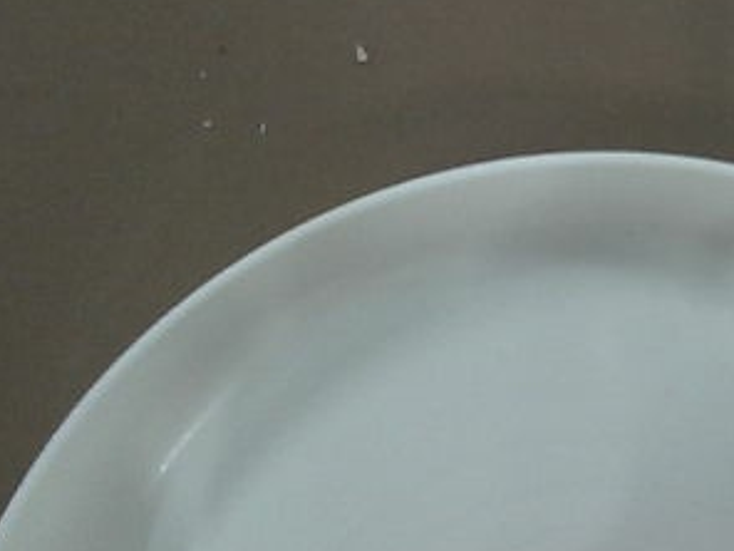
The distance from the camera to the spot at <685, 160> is 6 in.
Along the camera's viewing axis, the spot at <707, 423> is 7 in out.
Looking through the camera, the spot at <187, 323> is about 7 in away.
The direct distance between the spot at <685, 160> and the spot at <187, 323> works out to 3 in.
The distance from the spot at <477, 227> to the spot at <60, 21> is 3 in.
